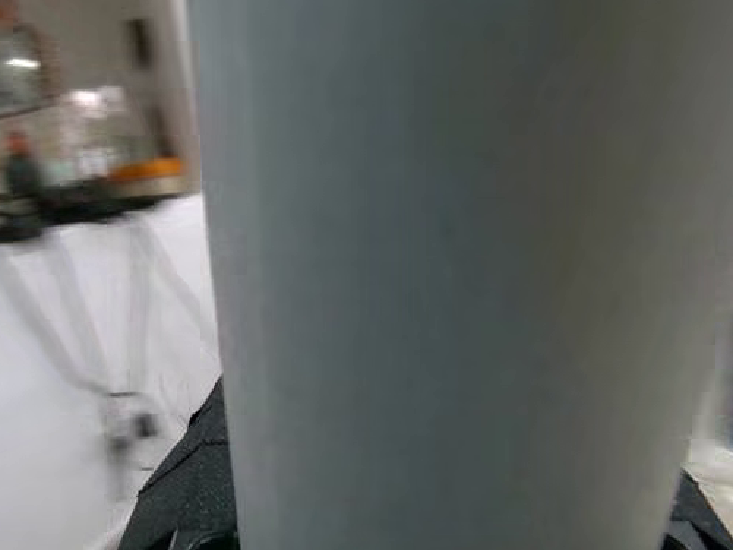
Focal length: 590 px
[request] Guess how far the spot at pixel (479,481) is from the lens. In centimeters, please.
[reply] 5.3 centimeters
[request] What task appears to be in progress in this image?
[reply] The task cannot be determined with confidence, because a blurred surface very close to the camera blocks most of the view.
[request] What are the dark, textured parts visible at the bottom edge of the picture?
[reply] They appear to be parts of the gripper.
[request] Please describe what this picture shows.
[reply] A large, smooth grey object fills most of the frame, with dark gripper parts at the lower edges and a blurred white surface and assorted items on the left.
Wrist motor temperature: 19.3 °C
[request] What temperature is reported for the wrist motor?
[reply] 19.3 °C
